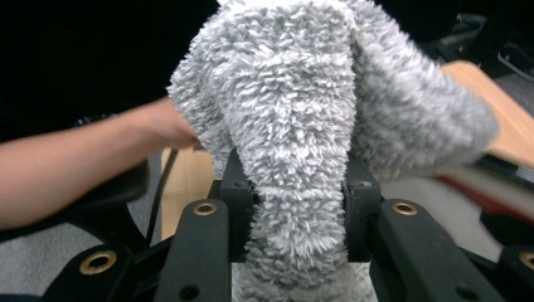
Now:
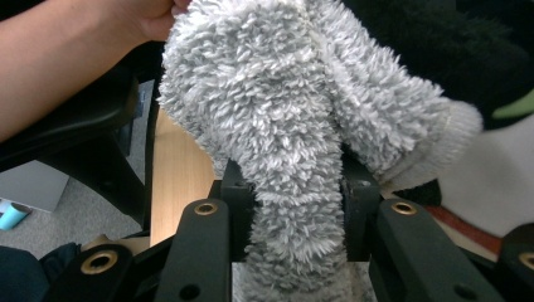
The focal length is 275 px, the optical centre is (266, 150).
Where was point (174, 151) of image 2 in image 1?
[178, 209]
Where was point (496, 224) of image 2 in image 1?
hidden
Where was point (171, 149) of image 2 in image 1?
[176, 206]
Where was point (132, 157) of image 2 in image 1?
hidden
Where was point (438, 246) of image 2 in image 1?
on the gripper
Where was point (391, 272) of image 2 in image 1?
on the gripper
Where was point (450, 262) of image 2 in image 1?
on the gripper
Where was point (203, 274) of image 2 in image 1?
on the gripper
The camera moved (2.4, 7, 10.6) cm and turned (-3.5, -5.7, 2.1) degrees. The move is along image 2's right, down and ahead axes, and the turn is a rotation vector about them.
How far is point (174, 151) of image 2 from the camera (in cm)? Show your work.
Match in image 1: (178, 209)
Lens distortion: small
Corrected for the turn = (178, 209) rotated by (3.5, 5.7, -2.1) degrees = (210, 193)
Parallax in y = 193 − 151 = 42 px
Pixels from centre = 193 − 150 = 43 px
Depth = (focal length × move down − pixels from centre × move ahead) / parallax = (275 × 7 − 43 × 10.6) / 42 = (1925 − 455.8) / 42 = 1469.2 / 42 = 35.0 cm
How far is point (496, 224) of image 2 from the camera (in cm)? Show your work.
Match in image 1: hidden, so can't triangulate
Depth by eye ≈ 21.4 cm
